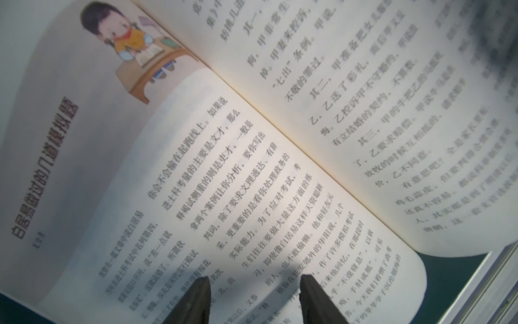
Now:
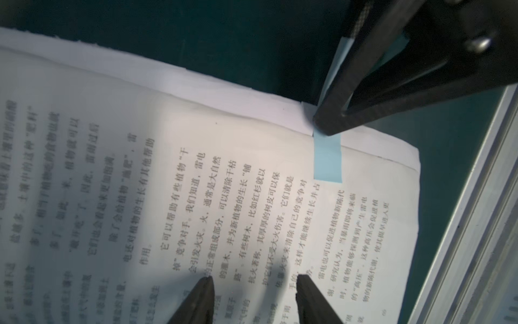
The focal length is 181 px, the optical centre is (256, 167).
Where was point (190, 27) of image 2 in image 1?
out of view
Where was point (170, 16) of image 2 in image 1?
out of view
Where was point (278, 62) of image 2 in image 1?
out of view
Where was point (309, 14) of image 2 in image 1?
out of view
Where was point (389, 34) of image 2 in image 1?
out of view
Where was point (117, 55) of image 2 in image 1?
out of view
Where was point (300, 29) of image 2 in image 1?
out of view
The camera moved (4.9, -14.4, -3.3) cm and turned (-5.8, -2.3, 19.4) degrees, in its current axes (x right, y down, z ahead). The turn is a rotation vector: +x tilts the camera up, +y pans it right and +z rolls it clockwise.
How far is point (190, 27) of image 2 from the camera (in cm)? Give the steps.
Match in image 1: out of view, so can't triangulate
Depth ≈ 11.6 cm
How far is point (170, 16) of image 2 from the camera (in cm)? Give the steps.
Match in image 1: out of view, so can't triangulate
Depth ≈ 11.4 cm
